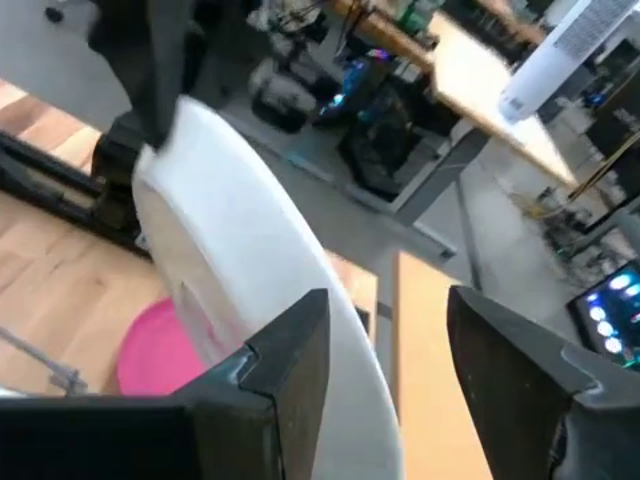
Relative to the camera, the pink plate at pixel [164, 348] sits at a depth of 50.3 cm.
When the point at [280, 215] and the point at [70, 28] are compared by distance to the camera, the closer is the point at [280, 215].
The photo places the held white plate at pixel [231, 254] at a depth of 16.0 cm.
Comparing the point at [535, 243] and the point at [375, 395], the smaller distance from the camera belongs to the point at [375, 395].
Measured from the camera, the point at [211, 167] is 17.3 cm away.
